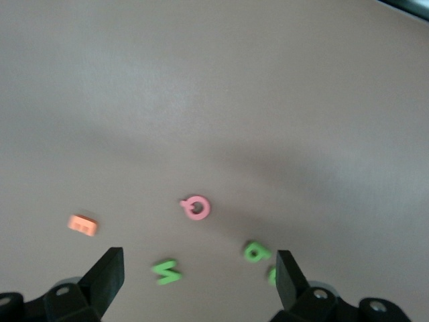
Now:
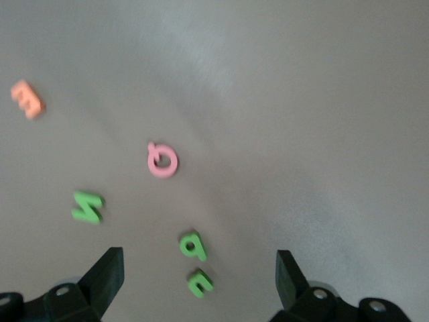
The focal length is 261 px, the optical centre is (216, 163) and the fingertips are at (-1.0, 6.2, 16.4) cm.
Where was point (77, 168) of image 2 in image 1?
[142, 249]
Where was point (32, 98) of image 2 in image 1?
[85, 222]
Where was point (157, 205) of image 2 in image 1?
[212, 239]
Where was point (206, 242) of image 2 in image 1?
[263, 243]
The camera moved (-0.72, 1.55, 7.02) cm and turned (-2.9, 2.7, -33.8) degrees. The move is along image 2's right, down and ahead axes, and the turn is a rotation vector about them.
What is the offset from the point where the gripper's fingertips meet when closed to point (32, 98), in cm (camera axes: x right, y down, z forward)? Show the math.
Same point in image 1: (85, 222)
Lens distortion: small
With the camera's turn undone = (85, 222) rotated by (2.9, -2.7, 33.8) degrees = (63, 122)
Parallax in x = 63 - 32 = 31 px
Pixels from centre = 63 - 216 = -153 px
Depth = (focal length × move right - pixels from centre × move ahead) / parallax = (261 × (-0.72) - (-153) × 7.02) / 31 = (-187.92 - (-1074.06)) / 31 = 886.14 / 31 = 28.6 cm
Right of the camera ≈ -20.5 cm
Down from the camera ≈ -7.3 cm
Offset = (right, down, depth) - fingertips = (-20.5, -7.3, 28.6) - (-1.0, 6.2, 16.4) = (-19.5, -13.5, 12.2) cm
Would closing now pinch that exact spot? no
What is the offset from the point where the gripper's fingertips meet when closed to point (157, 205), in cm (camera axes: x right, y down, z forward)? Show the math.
Same point in image 1: (212, 239)
Lens distortion: small
With the camera's turn undone = (212, 239) rotated by (2.9, -2.7, 33.8) degrees = (163, 208)
Parallax in x = 163 - 157 = 6 px, too small to triangulate
Depth by eye ≈ 29.5 cm
Right of the camera = (x - centre x) × depth / focal length = (157 - 216) × 29.5 / 261 = -6.7 cm
Down from the camera = (y - centre y) × depth / focal length = (205 - 163) × 29.5 / 261 = 4.7 cm
Offset = (right, down, depth) - fingertips = (-6.7, 4.7, 29.5) - (-1.0, 6.2, 16.4) = (-5.7, -1.5, 13.1) cm
Would closing now pinch that exact spot? no
